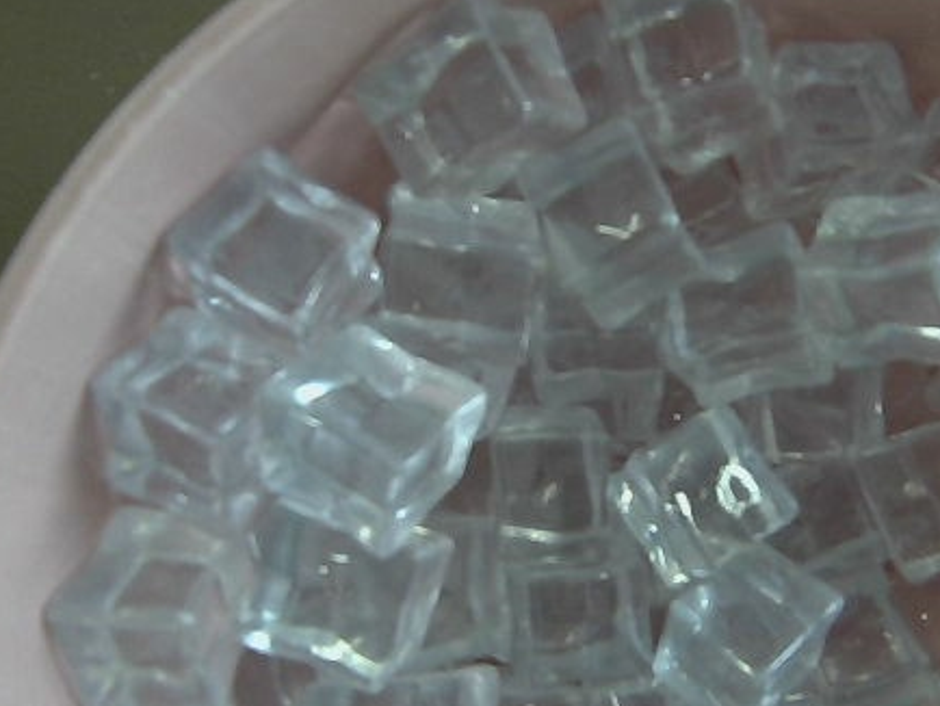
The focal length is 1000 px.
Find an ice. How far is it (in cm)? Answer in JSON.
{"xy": [144, 618], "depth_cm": 13.8}
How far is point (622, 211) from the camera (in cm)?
16.0
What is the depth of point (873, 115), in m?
0.16
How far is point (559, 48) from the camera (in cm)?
15.5
